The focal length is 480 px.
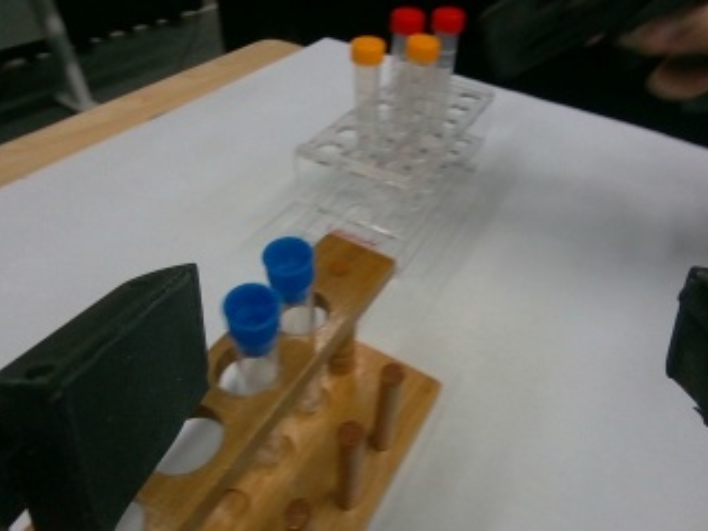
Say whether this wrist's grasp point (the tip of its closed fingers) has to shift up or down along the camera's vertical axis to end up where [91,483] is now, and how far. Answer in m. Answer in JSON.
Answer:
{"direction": "down", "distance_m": 0.020}

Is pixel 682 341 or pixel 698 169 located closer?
pixel 682 341

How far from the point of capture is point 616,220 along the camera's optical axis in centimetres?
37.0

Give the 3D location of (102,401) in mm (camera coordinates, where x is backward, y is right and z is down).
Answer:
(-64, -32, 17)

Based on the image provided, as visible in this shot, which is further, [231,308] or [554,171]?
[554,171]

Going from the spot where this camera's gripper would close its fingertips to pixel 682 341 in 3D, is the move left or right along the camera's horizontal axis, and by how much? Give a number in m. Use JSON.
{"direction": "right", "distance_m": 0.039}

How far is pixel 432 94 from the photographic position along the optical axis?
360mm

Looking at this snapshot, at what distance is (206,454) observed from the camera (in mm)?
147

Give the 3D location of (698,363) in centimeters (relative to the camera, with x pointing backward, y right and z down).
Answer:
(-7.6, 5.8, 1.7)

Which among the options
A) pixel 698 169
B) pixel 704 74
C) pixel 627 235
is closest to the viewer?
pixel 704 74

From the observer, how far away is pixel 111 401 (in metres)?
0.065

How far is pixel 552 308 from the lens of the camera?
30.1 cm

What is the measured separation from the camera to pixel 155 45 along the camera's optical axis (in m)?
2.187

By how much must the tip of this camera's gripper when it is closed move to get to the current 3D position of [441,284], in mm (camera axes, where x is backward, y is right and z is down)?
(-204, 40, 5)

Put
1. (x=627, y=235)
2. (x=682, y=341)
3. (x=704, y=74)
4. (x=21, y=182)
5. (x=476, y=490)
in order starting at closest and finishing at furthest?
1. (x=682, y=341)
2. (x=476, y=490)
3. (x=704, y=74)
4. (x=627, y=235)
5. (x=21, y=182)

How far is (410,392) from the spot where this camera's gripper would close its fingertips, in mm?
140

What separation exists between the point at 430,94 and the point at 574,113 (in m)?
0.231

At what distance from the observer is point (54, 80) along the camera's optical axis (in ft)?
6.173

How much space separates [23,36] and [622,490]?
1923mm

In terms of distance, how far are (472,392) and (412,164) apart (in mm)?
139

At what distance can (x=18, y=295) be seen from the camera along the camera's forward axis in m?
0.305

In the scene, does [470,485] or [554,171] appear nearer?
[470,485]

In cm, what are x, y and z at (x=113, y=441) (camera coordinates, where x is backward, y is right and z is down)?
(-6.6, -3.2, 2.3)

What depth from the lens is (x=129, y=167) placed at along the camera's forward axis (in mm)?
408

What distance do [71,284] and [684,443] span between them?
1.195 feet

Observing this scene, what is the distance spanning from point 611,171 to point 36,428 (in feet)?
1.529

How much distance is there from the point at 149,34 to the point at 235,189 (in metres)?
2.289
